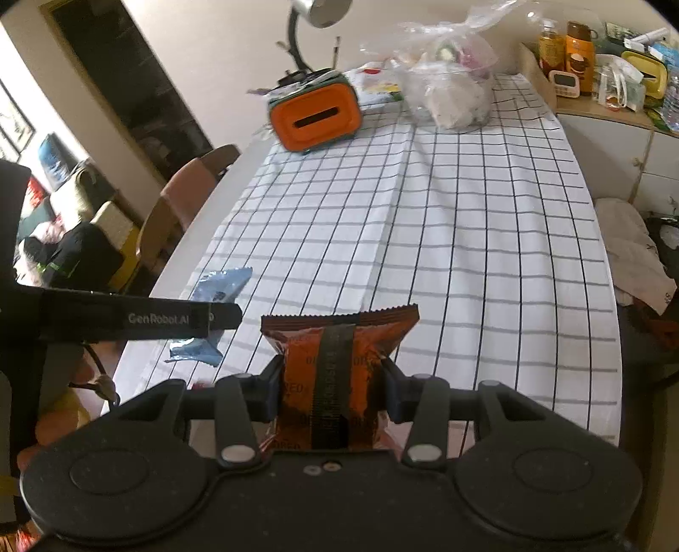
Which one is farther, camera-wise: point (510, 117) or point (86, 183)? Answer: Point (86, 183)
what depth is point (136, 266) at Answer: 175.9cm
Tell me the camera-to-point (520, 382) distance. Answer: 28.5cm
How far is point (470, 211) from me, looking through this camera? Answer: 43.4cm
